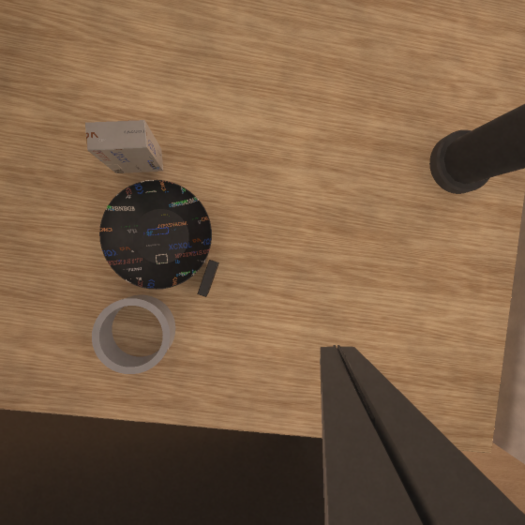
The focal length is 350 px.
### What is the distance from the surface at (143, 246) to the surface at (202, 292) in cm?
11.8 centimetres

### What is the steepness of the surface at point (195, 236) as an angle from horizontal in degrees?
39 degrees

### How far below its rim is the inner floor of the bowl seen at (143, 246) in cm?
3.2 centimetres

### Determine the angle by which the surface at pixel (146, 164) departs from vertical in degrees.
0 degrees

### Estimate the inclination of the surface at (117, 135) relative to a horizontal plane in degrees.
0 degrees

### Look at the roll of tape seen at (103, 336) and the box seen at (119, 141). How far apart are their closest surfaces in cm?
16.6 centimetres

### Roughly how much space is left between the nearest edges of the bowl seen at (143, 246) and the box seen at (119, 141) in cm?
2.0 centimetres

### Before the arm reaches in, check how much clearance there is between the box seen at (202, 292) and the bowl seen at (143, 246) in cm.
0.5 centimetres

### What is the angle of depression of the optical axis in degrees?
84 degrees

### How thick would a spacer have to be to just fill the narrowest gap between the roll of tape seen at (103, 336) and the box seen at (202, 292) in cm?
5.0 centimetres

